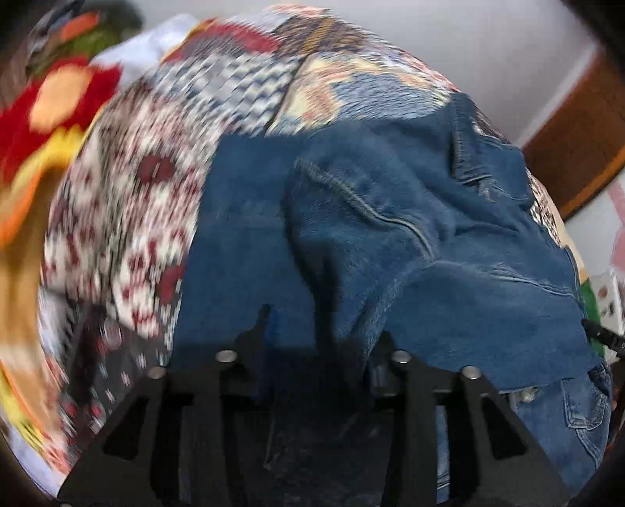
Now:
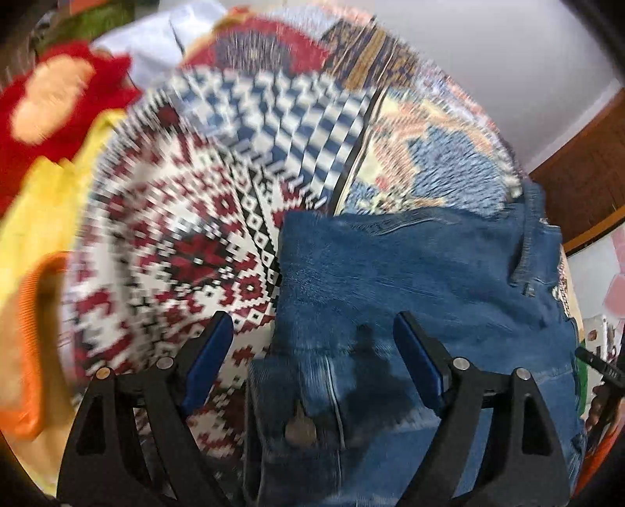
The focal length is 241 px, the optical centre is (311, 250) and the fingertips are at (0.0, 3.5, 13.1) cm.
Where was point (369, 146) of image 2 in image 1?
[295, 92]
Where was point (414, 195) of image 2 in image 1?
[338, 120]
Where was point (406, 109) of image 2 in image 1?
[333, 65]
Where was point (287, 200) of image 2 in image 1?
[222, 132]
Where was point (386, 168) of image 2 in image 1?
[312, 105]
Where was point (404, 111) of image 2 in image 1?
[330, 66]
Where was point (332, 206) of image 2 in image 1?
[261, 135]
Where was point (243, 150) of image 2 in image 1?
[192, 104]
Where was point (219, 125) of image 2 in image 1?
[176, 91]
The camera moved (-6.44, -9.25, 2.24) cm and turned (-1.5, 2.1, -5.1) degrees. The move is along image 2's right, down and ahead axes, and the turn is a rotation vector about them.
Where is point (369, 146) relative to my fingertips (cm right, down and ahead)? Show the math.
Same point in image 1: (295, 92)
Lens distortion: too large to triangulate
Depth by eye ~ 20.8 cm
Right of the camera ~ 5.5 cm
Down from the camera ~ -9.9 cm
Offset = (right, down, depth) - fingertips = (5.5, -9.9, 20.8) - (0.0, 3.5, 13.1) = (5.5, -13.4, 7.7) cm
Between the fingers? no
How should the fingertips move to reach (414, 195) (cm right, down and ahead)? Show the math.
Same point in image 1: (338, 120)
Lens distortion: too large to triangulate
Depth by eye ~ 21.0 cm
Right of the camera ~ 9.8 cm
Down from the camera ~ -5.3 cm
Offset = (right, down, depth) - fingertips = (9.8, -5.3, 21.0) - (0.0, 3.5, 13.1) = (9.8, -8.8, 7.9) cm
Between the fingers? no
